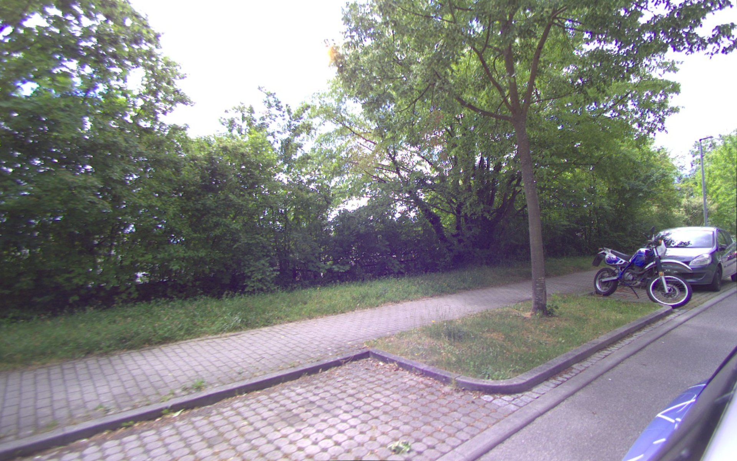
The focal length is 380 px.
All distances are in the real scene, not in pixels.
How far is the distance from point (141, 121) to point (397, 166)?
28.3ft

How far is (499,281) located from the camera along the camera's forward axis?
10223 mm

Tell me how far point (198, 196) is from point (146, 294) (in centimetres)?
288

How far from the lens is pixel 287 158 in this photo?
11187 millimetres

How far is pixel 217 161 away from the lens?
857cm

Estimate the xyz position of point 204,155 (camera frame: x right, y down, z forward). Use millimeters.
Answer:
(-3341, -1416, 7977)

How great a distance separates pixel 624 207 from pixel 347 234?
13.4 m

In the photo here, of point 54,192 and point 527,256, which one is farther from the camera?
point 527,256

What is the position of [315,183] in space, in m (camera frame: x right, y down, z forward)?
(-1.52, -1.30, 12.01)

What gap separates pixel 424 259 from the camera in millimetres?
13054

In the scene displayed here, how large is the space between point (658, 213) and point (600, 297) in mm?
14913

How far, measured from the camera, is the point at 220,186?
8079mm

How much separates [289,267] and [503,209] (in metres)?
7.96

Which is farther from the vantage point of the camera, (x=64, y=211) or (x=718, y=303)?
(x=718, y=303)

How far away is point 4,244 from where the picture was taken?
5.19 meters

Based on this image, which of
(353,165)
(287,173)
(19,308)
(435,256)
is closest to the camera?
(19,308)

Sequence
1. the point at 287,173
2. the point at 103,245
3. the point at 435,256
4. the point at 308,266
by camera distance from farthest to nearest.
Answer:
1. the point at 435,256
2. the point at 287,173
3. the point at 308,266
4. the point at 103,245

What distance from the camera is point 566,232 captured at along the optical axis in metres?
16.8

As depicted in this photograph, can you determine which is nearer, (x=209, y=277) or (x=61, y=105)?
(x=61, y=105)

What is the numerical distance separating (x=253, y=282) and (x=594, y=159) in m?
11.7

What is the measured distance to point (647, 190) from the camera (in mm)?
18069

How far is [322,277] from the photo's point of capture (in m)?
12.6

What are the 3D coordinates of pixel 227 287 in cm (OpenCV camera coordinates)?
(-335, 144, 938)
